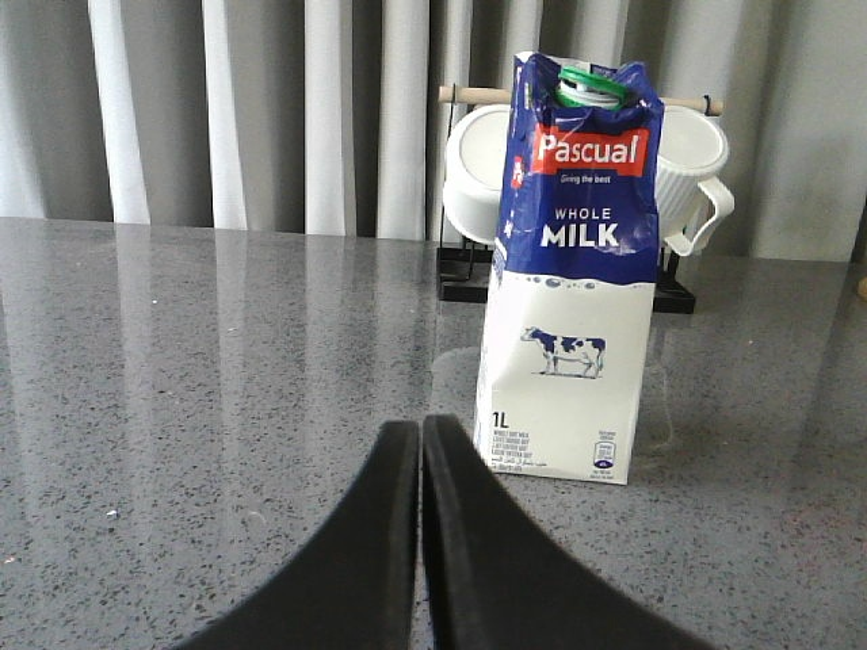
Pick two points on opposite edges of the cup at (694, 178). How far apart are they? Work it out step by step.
Real size ~ 11.4 cm
Edges: (694, 110), (694, 252)
Size in the image = 252 - 110 = 142 px
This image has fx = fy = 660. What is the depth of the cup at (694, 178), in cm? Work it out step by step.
Distance from the camera = focal length * real size / size in the image = 660 * 11.4 / 142 = 53.0 cm
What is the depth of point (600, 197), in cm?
28.7
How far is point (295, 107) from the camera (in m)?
0.755
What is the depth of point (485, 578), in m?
0.068
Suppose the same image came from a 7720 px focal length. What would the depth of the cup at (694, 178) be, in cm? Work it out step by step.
Distance from the camera = focal length * real size / size in the image = 7720 * 11.4 / 142 = 619.8 cm
